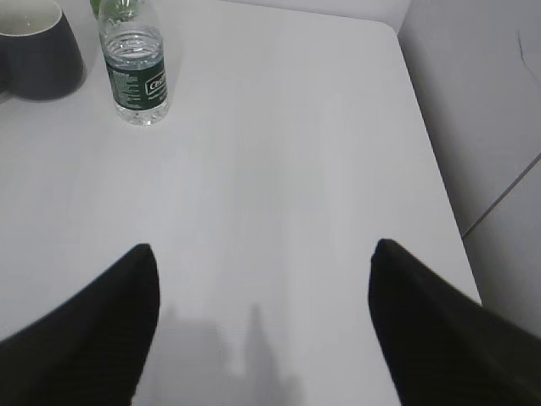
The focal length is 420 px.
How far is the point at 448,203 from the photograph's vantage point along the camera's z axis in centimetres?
45.0

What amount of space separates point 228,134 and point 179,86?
0.10 metres

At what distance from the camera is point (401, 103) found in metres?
0.55

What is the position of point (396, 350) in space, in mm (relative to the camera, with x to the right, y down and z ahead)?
(31, 36, 104)

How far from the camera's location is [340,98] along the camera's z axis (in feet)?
1.76

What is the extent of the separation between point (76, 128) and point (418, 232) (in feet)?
1.22

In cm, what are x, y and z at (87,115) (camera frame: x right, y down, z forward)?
(-20.2, -9.6, 46.1)

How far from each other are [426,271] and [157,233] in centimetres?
31.6

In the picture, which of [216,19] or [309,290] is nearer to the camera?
[309,290]

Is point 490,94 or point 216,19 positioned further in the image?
point 216,19

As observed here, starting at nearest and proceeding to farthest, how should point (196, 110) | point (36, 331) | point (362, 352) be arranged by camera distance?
point (36, 331) < point (362, 352) < point (196, 110)

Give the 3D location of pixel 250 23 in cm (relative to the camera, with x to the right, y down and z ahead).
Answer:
(-3.1, -27.2, 62.5)

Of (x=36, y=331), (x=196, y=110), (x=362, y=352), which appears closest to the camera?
(x=36, y=331)

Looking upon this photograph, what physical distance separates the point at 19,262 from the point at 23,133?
15.5cm

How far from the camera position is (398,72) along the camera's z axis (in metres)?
0.59

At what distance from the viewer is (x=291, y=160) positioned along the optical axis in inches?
18.07

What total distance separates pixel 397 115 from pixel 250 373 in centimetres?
36.5

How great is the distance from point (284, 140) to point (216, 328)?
0.23m

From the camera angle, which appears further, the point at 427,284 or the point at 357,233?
the point at 357,233

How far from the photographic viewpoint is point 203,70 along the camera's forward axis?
539 mm

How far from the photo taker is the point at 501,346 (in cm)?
7.0

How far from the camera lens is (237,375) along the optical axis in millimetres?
317

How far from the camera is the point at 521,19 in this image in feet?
1.34
